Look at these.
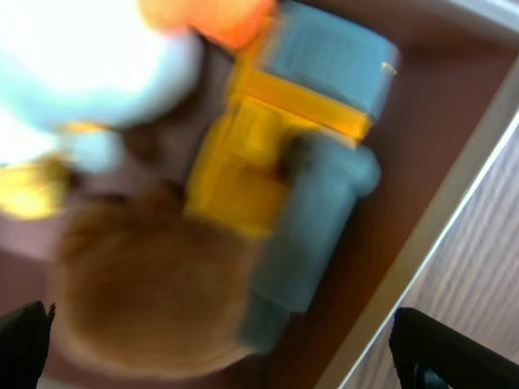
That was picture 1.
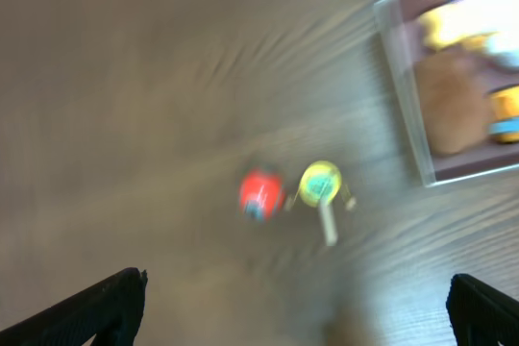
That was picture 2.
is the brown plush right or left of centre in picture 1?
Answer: left
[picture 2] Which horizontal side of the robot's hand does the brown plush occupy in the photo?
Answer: right
